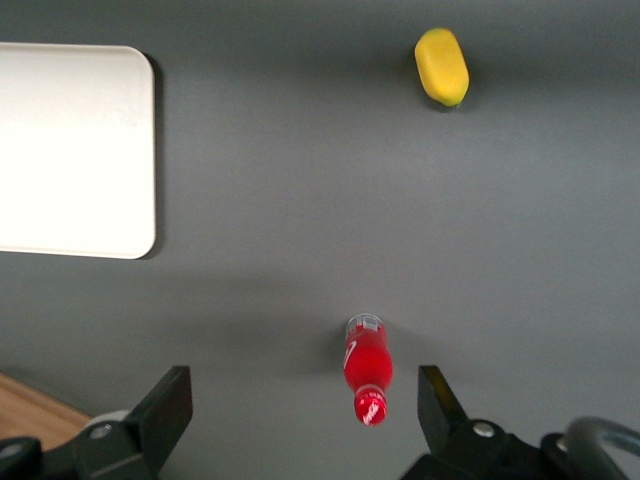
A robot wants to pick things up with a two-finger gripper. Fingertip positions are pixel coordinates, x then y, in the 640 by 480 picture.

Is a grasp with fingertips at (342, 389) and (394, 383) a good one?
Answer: Yes

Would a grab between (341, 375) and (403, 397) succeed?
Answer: Yes

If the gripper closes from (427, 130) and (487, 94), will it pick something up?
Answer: No

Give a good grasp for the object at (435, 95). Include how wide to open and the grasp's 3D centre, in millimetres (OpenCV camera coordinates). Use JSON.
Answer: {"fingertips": [[411, 45], [463, 102]], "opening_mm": 90, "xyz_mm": [133, -196, 451]}

